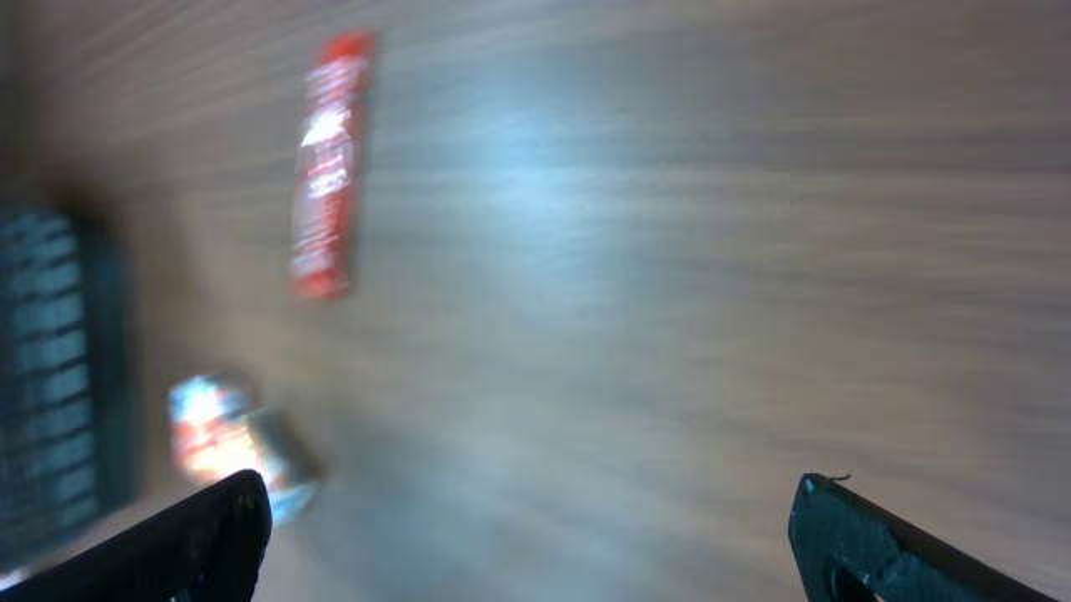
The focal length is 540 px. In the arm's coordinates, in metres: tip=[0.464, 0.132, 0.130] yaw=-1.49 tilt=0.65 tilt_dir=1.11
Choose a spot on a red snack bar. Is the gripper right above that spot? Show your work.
Red snack bar: pixel (328, 151)
Where the gripper would land: (729, 358)
Offset right in the picture ≈ -0.233 m
Offset up in the picture ≈ 0.098 m
Picture right, in the arm's axes = (cos(yaw), sin(yaw)) = (cos(-1.49), sin(-1.49)) = (0.081, -0.997)
Picture up, in the arm's axes = (-sin(yaw), cos(yaw)) = (0.997, 0.081)
Move = offset right · picture right + offset up · picture up = -0.233 · (0.081, -0.997) + 0.098 · (0.997, 0.081) = (0.079, 0.240) m
Target = tip + move = (0.464, 0.132) + (0.079, 0.240) = (0.543, 0.372) m
Distance to move = √(0.079² + 0.240²) = 0.253 m
Lined up (within 0.02 m)? 0.253 ≥ 0.02, so no
